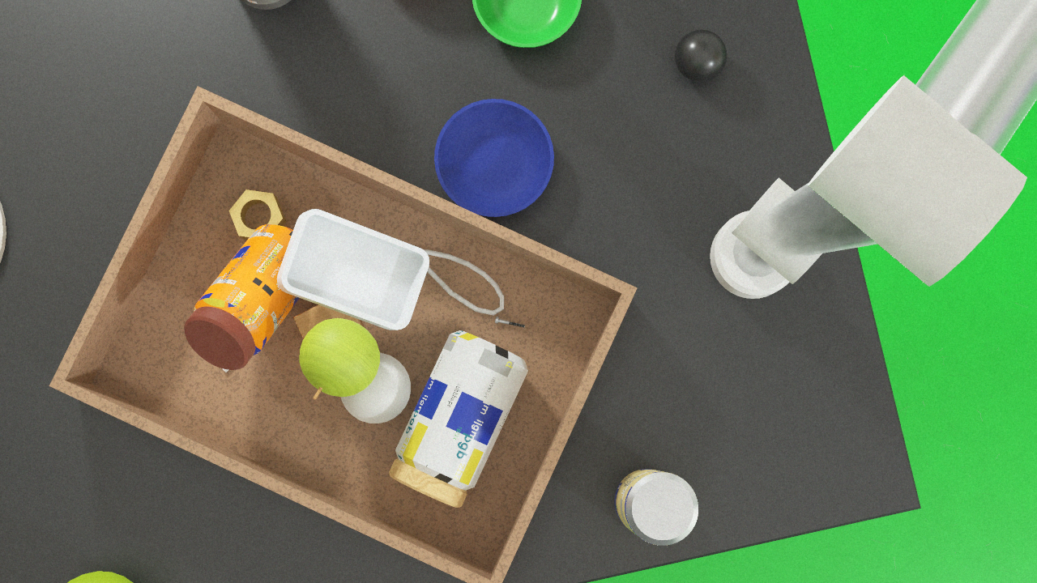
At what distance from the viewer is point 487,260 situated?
1232 mm

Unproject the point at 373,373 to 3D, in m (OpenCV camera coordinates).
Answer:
(-0.111, 0.063, 1.136)

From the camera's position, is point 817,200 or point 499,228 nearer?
point 817,200

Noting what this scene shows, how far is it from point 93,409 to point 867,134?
85.5cm

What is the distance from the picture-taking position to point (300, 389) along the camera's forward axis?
122.1 cm

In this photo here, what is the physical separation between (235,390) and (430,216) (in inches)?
8.45

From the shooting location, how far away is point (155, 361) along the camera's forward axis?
1223 mm

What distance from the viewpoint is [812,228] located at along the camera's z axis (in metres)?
0.742

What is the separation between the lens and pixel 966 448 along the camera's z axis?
1.986m

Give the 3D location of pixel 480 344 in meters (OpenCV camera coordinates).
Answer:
(-0.029, 0.041, 1.158)

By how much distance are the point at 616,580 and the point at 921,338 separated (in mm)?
520

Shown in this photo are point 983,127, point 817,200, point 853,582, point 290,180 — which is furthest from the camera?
point 853,582

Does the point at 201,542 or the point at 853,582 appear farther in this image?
the point at 853,582

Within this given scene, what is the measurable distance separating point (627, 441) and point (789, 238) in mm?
387

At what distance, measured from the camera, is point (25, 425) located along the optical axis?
1221mm

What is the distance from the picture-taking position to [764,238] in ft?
3.370

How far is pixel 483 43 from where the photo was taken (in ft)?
4.113
